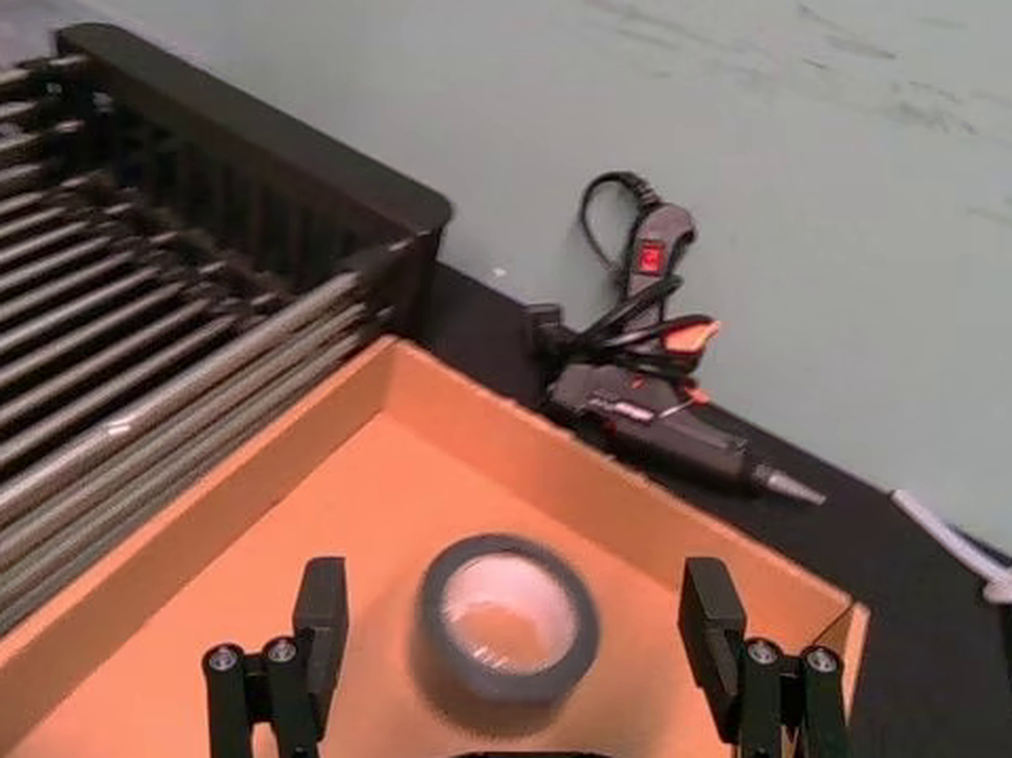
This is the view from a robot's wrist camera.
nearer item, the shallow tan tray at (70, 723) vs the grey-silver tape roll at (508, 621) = the shallow tan tray
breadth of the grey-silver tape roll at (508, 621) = 57mm
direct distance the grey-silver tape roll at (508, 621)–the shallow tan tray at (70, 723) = 138mm
